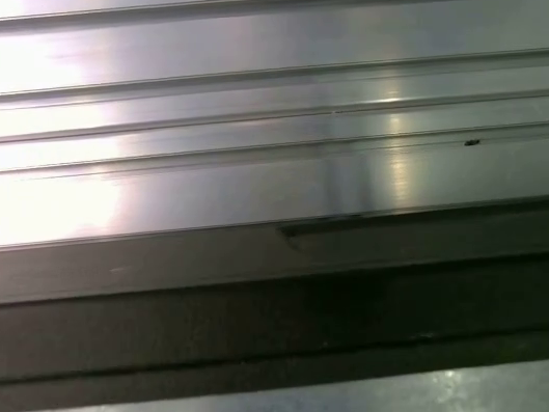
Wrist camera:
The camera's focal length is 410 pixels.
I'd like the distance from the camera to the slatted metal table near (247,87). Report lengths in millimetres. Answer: Around 223 millimetres.
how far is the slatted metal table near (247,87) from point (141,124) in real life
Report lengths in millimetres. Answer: Around 61 millimetres.
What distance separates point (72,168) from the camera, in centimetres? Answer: Around 22.3 centimetres.
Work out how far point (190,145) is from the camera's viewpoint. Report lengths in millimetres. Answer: Around 224 millimetres.
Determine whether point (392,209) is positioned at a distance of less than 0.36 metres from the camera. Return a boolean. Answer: True
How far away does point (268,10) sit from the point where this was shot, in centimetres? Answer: Around 22.0 centimetres.
